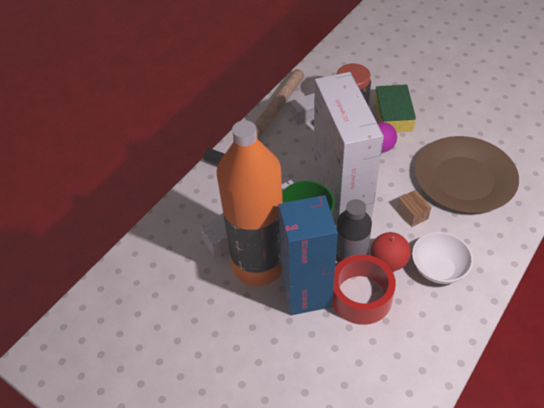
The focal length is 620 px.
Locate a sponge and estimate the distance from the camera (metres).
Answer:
(395,107), 1.185 metres

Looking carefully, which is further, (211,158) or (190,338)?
(211,158)

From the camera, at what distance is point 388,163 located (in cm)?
114.5

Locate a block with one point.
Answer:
(413, 208)

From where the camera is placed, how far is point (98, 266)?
3.378ft

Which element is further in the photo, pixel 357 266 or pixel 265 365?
pixel 357 266

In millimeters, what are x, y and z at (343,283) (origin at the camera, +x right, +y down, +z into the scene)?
(115, 128, 989)

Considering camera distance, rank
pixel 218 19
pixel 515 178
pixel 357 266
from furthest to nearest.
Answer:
pixel 218 19 > pixel 515 178 > pixel 357 266

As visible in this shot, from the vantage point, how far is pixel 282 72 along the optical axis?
240.0 centimetres

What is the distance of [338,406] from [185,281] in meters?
0.32

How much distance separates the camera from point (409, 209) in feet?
3.40

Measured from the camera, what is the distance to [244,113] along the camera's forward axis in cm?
226.6

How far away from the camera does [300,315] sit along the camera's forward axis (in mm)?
958

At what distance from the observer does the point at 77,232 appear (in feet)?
6.42

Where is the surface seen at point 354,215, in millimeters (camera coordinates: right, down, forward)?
(123, 18, 918)

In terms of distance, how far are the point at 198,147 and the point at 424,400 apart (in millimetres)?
1466

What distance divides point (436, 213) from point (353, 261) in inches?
8.19

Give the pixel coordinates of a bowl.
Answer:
[443, 257]

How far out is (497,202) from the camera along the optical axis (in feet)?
3.47

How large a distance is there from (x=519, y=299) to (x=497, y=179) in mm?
775
